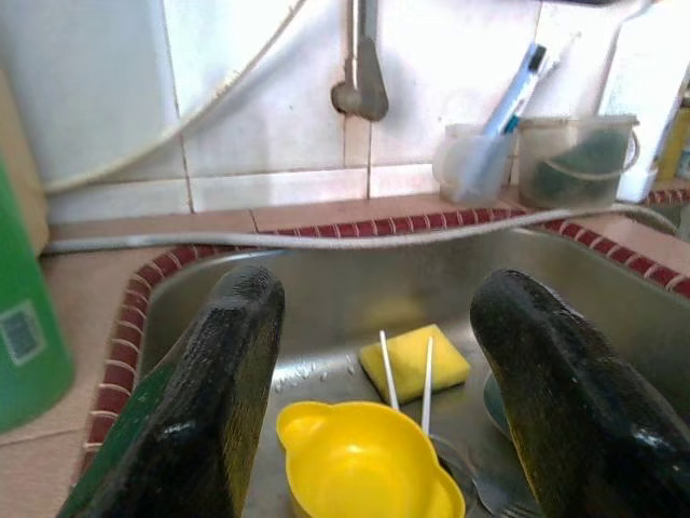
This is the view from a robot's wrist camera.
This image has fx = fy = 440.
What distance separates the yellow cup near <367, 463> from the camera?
Approximately 336 mm.
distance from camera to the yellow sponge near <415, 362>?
The depth is 444 mm.
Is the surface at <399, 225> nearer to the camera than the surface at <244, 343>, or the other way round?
That's the surface at <244, 343>.
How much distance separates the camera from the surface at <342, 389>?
Roughly 429 mm from the viewpoint.
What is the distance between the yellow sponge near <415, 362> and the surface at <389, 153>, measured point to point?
226 mm or so.
